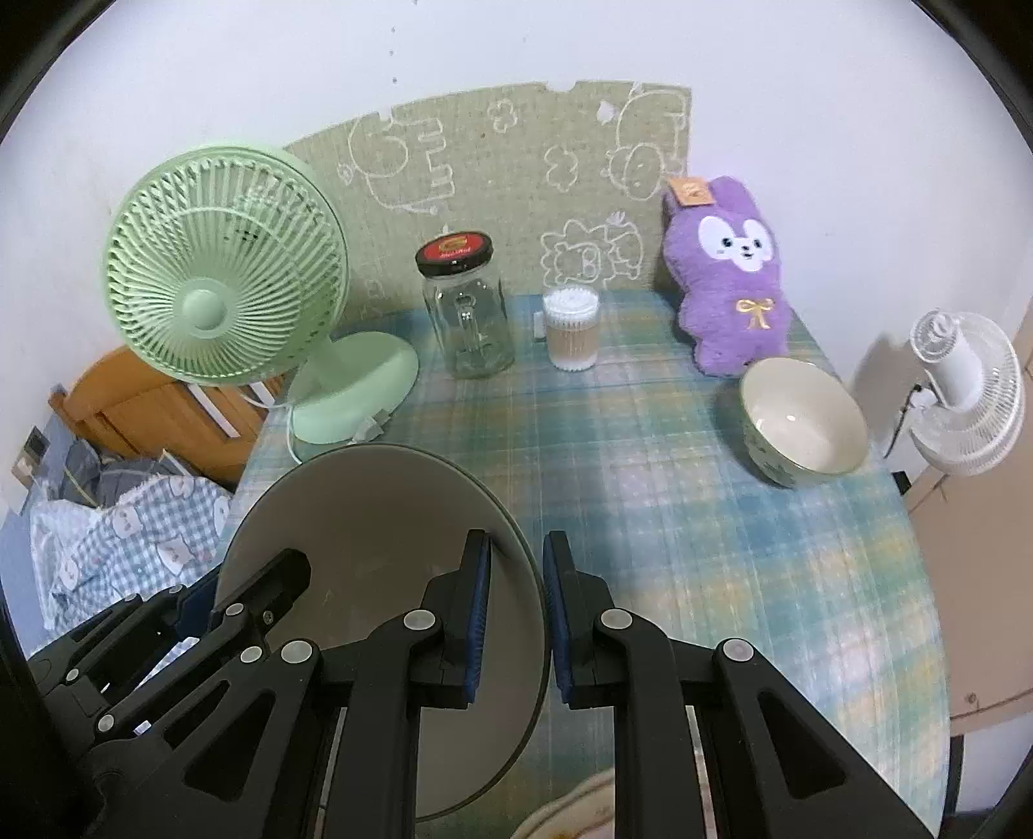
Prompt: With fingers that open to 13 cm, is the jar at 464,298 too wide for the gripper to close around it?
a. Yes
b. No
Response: b

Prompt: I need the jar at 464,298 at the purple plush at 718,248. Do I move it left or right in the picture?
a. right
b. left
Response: a

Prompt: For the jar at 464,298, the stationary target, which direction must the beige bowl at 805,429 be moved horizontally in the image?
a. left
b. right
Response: a

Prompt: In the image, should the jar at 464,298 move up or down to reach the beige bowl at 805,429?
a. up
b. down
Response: b

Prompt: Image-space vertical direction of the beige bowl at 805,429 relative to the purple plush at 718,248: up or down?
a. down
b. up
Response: a

